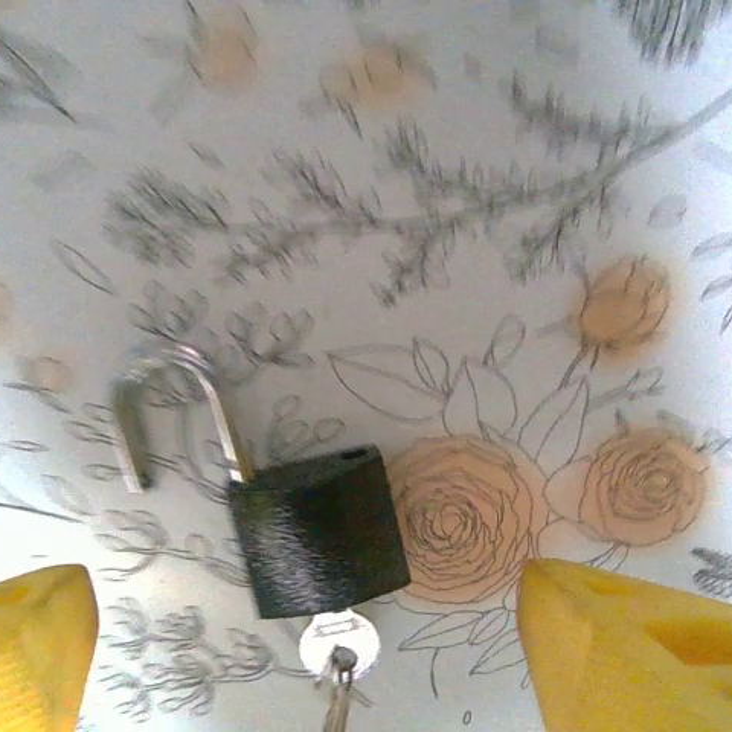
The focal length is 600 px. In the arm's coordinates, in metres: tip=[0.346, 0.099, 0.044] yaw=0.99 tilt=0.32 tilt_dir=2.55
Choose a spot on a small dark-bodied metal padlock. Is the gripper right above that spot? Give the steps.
Small dark-bodied metal padlock: pixel (317, 532)
Spot straight below the gripper: (305, 542)
Offset right in the picture ~ 0.003 m
Offset up in the picture ~ 0.002 m
Picture right, in the arm's axes = (cos(yaw), sin(yaw)) = (cos(0.99), sin(0.99)) = (0.549, 0.836)
Picture up, in the arm's axes = (-sin(yaw), cos(yaw)) = (-0.836, 0.549)
Move = offset right * picture right + offset up * picture up = 0.003 * (0.549, 0.836) + 0.002 * (-0.836, 0.549) = (0.000, 0.004) m
New position = tip + move = (0.346, 0.099) + (0.000, 0.004) = (0.346, 0.103) m
Distance to move = sqrt(0.000**2 + 0.004**2) = 0.004 m
Lined up (within 0.02 m)? 0.004 < 0.02, so yes
